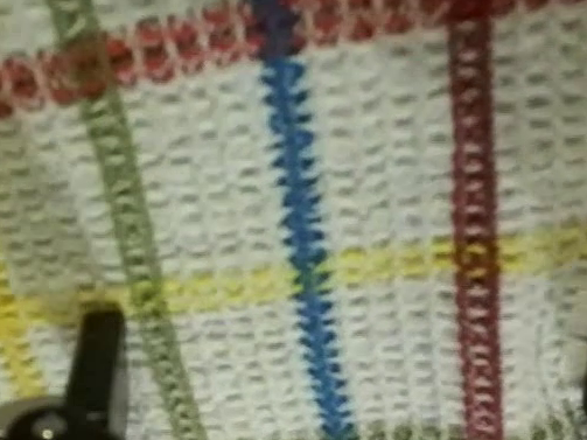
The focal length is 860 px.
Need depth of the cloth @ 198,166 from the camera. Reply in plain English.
From the viewpoint of this photo, the cloth @ 198,166 is 140 millimeters away.
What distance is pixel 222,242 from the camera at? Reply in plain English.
From where the picture was taken, pixel 222,242 is about 147 millimeters away.
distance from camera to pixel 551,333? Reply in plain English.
The distance from the camera to pixel 551,333 comes out to 162 millimeters.
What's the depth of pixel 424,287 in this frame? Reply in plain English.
Pixel 424,287 is at a depth of 155 millimeters.
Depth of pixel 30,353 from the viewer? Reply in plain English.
The depth of pixel 30,353 is 153 millimeters.
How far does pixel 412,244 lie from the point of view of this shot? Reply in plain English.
Looking through the camera, pixel 412,244 is about 151 millimeters away.
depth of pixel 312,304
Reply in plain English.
The camera sees pixel 312,304 at a depth of 155 millimeters.
